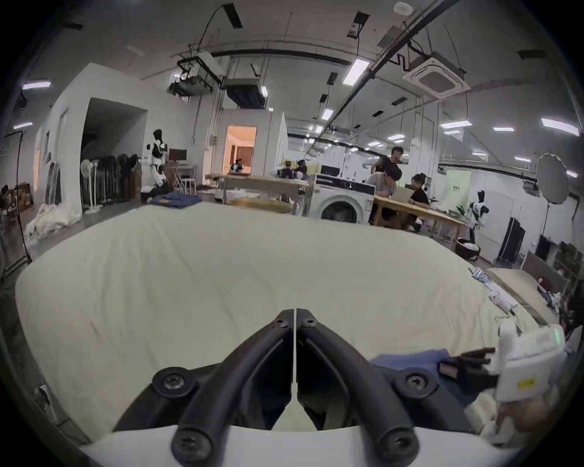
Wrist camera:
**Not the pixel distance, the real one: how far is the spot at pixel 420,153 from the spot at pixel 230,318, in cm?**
roughly 755 centimeters

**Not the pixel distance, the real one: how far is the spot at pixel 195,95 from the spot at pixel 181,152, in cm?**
roughly 226 centimeters

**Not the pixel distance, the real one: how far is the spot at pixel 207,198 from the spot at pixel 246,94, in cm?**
roughly 345 centimeters

